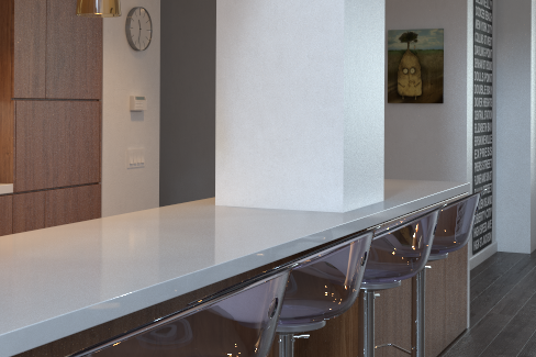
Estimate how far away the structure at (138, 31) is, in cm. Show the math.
Opposite edges: (138, 6), (138, 51)
Real size ~ 30.9 cm
Size in the image = 51 - 6 = 45 px
Focal length ~ 970 px
Depth = focal length * real size / size in the image = 970 * 30.9 / 45 = 666.1 cm
